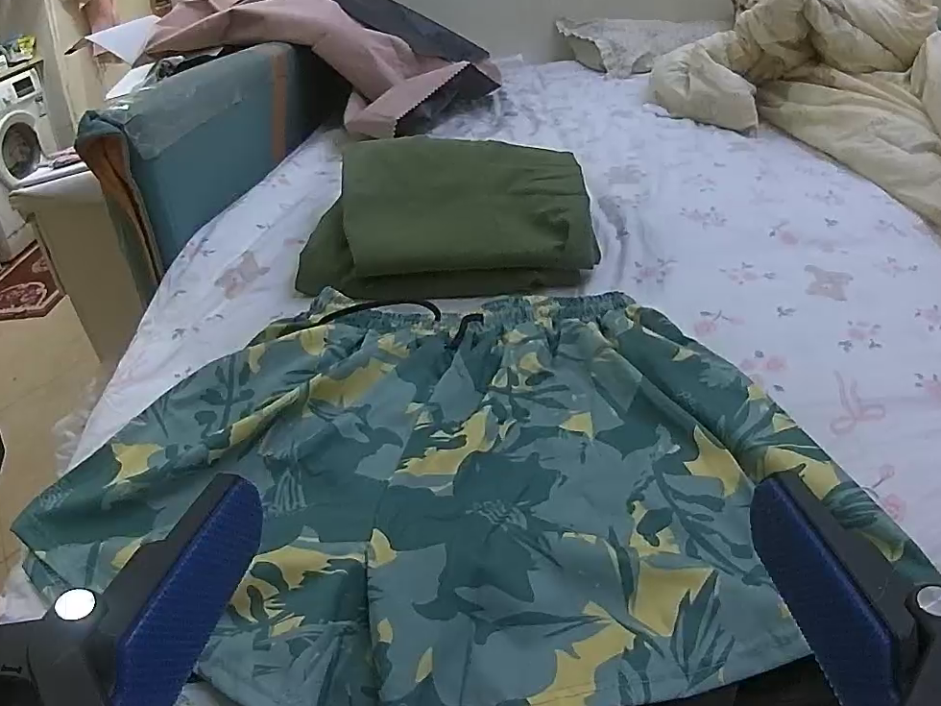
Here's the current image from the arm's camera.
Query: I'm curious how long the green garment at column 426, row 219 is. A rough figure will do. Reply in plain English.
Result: Roughly 11 inches at its longest.
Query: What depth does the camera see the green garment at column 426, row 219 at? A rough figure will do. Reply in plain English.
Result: I'd estimate 22 inches.
